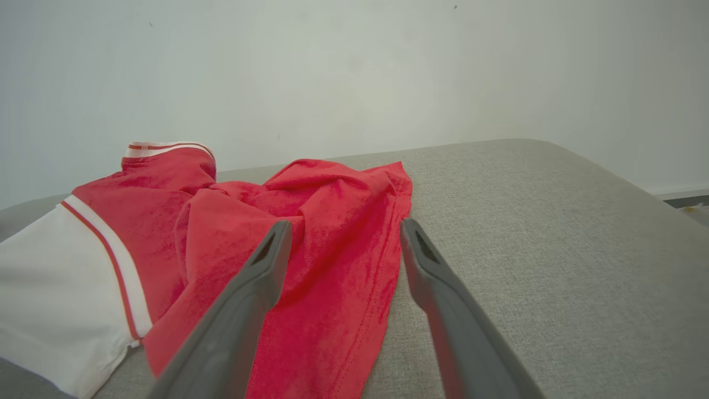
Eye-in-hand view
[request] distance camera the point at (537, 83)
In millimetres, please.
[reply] 566 mm
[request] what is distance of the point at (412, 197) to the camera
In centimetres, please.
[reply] 30.5 cm
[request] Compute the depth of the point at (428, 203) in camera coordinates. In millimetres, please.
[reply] 291 mm
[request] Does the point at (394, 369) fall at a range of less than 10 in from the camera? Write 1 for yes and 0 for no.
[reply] 1
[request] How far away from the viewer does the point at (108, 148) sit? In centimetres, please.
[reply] 60.8 cm
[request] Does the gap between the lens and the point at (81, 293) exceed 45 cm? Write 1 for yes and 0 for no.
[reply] 0
